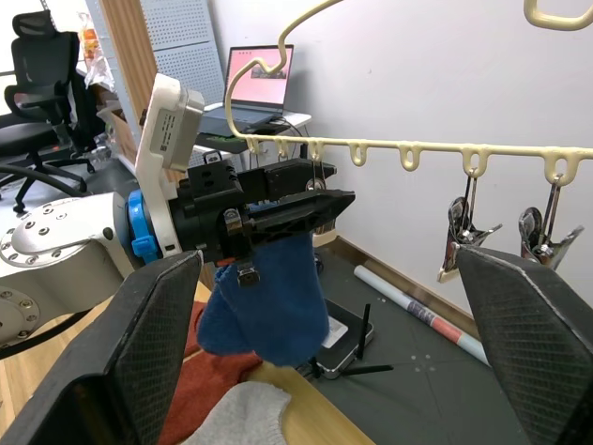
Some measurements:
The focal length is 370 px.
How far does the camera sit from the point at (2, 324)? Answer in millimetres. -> 202
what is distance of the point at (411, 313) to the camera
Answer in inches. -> 47.7
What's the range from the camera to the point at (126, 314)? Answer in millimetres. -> 67
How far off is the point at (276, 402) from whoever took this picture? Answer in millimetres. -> 349
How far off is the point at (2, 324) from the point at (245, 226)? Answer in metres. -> 0.145
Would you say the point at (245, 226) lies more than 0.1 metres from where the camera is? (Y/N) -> Y
